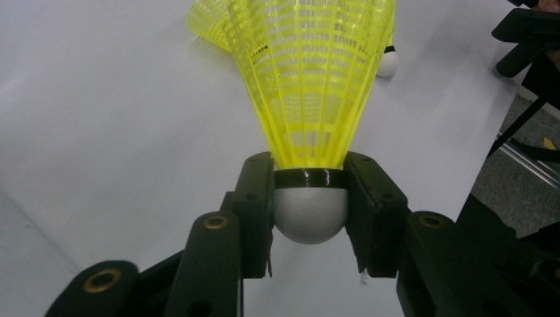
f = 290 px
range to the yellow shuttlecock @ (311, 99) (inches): 3.4
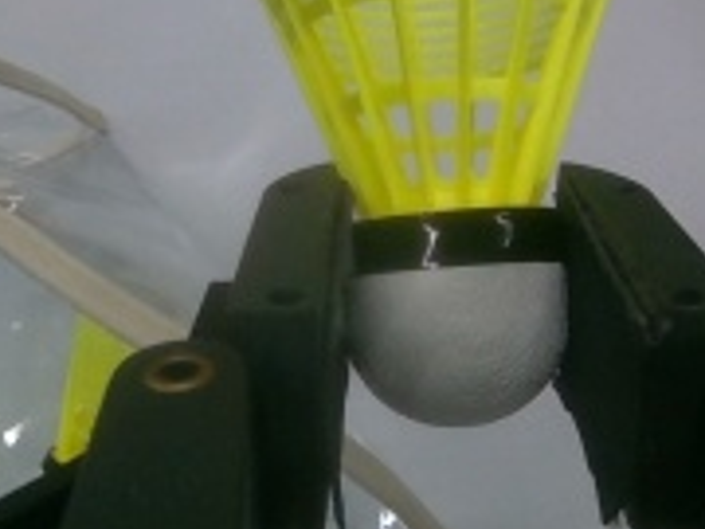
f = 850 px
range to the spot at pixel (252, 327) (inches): 3.0
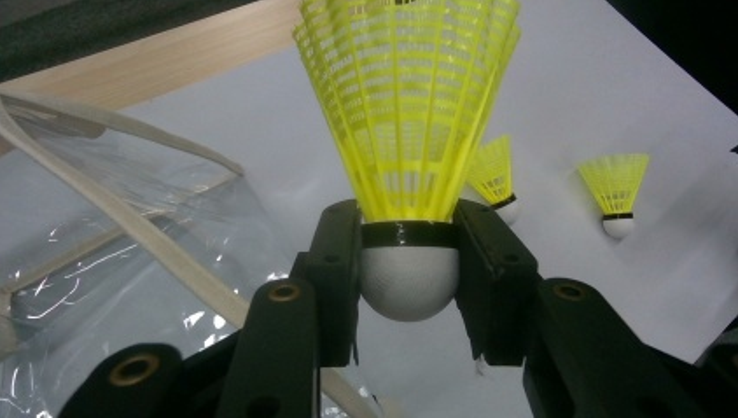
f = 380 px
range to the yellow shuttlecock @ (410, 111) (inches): 3.5
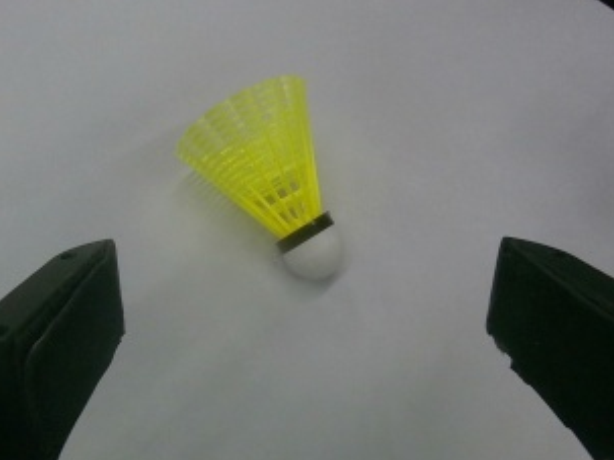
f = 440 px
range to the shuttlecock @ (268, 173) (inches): 7.1
